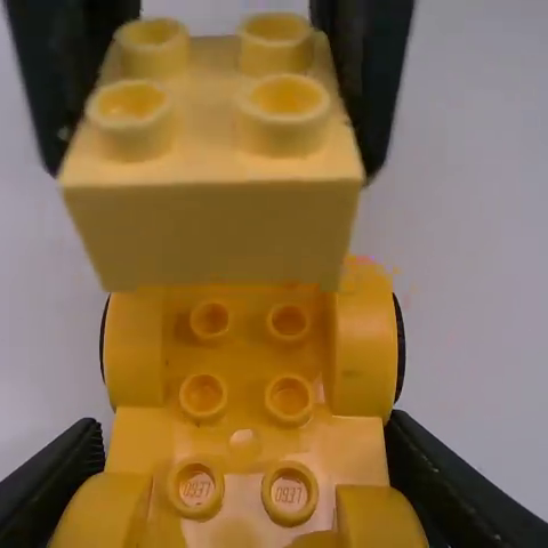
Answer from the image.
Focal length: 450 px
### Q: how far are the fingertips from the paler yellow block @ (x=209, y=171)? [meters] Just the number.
0.066

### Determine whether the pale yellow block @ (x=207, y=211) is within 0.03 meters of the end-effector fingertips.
no

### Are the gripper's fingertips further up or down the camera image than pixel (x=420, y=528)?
up

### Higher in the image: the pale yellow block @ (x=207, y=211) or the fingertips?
the pale yellow block @ (x=207, y=211)

